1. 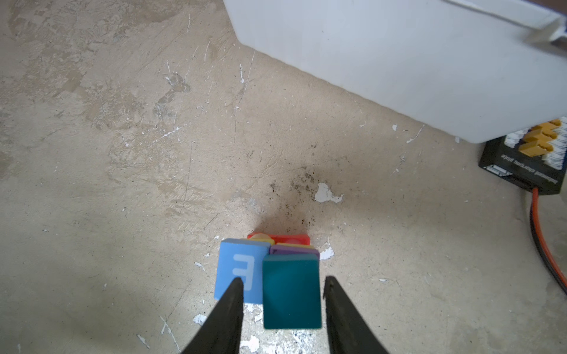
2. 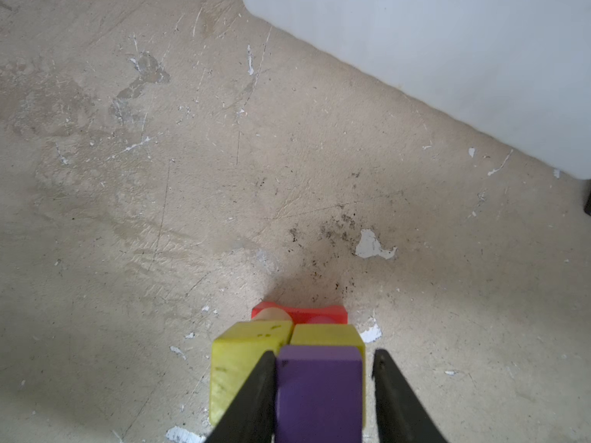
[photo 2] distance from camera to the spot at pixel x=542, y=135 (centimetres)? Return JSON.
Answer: {"estimate_cm": 15.9}
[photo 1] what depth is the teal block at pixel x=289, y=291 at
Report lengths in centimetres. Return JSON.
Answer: {"estimate_cm": 9.5}
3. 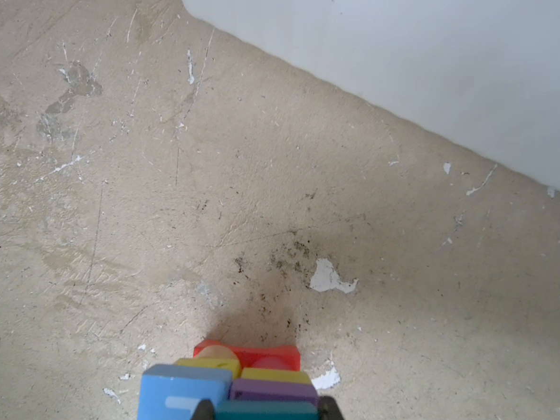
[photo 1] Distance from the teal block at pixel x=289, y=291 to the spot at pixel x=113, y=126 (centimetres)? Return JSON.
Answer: {"estimate_cm": 28.5}
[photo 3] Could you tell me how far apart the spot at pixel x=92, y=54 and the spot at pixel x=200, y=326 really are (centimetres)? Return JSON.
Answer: {"estimate_cm": 20.5}
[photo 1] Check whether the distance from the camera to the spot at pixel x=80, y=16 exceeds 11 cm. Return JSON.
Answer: {"estimate": true}
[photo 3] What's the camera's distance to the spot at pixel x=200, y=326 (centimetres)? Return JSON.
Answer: {"estimate_cm": 20.2}
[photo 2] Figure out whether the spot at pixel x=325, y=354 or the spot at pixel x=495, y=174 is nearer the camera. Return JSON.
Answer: {"estimate": "spot at pixel x=325, y=354"}
